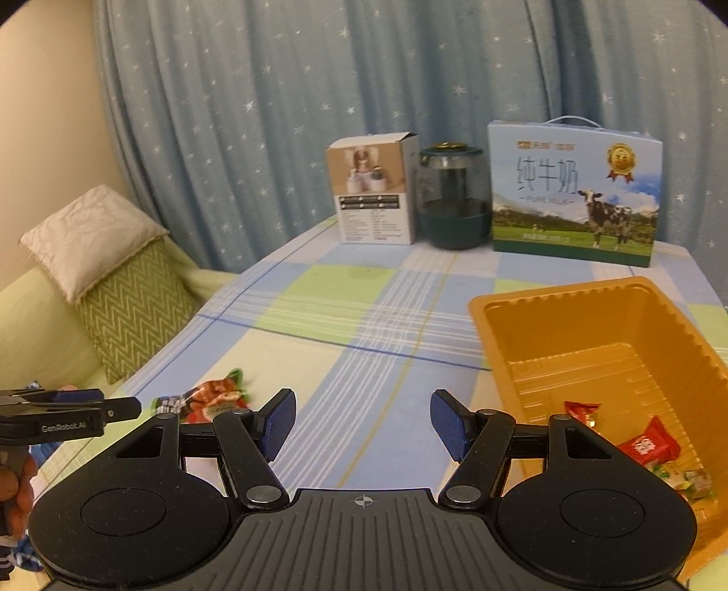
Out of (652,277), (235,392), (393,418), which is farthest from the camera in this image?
(652,277)

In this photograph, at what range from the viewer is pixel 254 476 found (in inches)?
2.47

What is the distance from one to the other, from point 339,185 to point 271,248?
551 mm

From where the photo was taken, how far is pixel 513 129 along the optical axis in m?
0.394

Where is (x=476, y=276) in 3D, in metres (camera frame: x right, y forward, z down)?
(0.160, 0.459, -0.055)

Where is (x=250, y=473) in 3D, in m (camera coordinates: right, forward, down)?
(-0.023, 0.064, 0.033)

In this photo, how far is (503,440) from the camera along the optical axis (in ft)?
0.251

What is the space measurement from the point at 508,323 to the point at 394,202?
0.329 meters

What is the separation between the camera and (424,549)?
0.043 metres

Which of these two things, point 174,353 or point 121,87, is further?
point 121,87

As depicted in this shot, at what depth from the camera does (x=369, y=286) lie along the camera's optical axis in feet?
1.571

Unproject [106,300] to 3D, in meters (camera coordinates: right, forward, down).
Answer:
(-0.794, 0.844, -0.046)

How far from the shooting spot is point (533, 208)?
44.5 cm

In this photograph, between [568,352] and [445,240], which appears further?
[445,240]

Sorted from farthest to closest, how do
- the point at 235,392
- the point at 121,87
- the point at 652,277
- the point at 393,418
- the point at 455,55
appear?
the point at 121,87 > the point at 455,55 > the point at 652,277 > the point at 235,392 > the point at 393,418

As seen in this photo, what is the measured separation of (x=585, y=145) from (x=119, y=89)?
1.532 metres

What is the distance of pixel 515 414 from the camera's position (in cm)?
19.0

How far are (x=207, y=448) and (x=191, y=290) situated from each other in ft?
3.948

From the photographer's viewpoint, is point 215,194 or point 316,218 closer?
point 316,218

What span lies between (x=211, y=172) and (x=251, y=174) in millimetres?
225

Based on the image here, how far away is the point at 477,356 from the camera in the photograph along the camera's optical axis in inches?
13.07

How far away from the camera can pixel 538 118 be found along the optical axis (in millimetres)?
474

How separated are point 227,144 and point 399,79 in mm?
629
